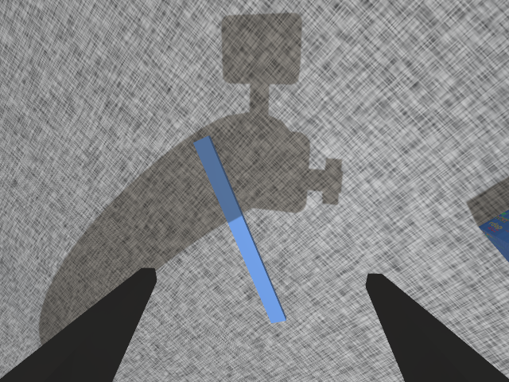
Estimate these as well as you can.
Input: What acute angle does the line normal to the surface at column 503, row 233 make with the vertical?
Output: 90°
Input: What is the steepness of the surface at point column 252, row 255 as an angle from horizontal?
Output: 1°
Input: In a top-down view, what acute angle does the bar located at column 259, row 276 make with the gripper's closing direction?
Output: 67°
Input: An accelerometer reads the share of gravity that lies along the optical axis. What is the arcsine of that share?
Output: 71°
